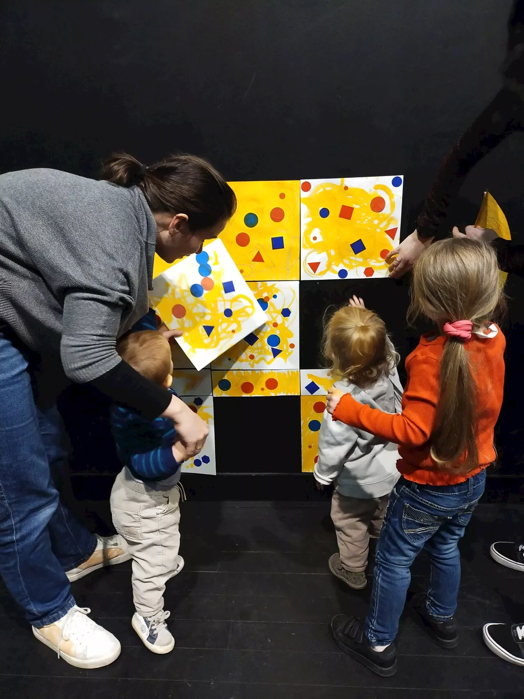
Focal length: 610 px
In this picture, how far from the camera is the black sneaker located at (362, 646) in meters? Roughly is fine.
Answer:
1.5 meters
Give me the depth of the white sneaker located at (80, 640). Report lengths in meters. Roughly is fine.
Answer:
1.5 meters
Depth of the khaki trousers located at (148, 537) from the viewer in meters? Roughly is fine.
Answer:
1.5 meters
